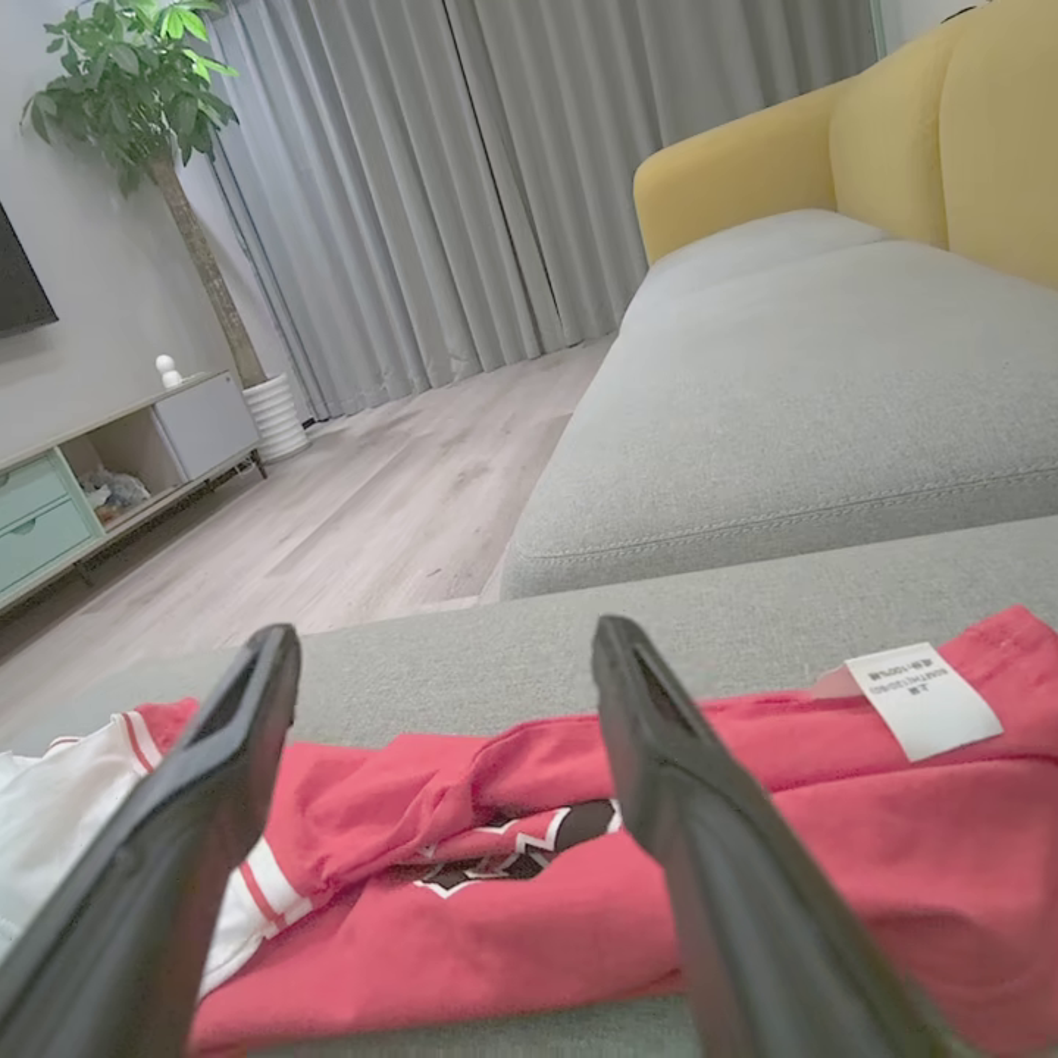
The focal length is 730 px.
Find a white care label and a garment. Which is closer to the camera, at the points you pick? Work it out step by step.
White care label: pixel (935, 710), depth ~ 19.4 cm
Garment: pixel (994, 847), depth ~ 17.1 cm
Depths: 17.1 < 19.4
Answer: garment
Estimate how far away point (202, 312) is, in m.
3.446
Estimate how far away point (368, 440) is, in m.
3.180
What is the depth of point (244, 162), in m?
3.613
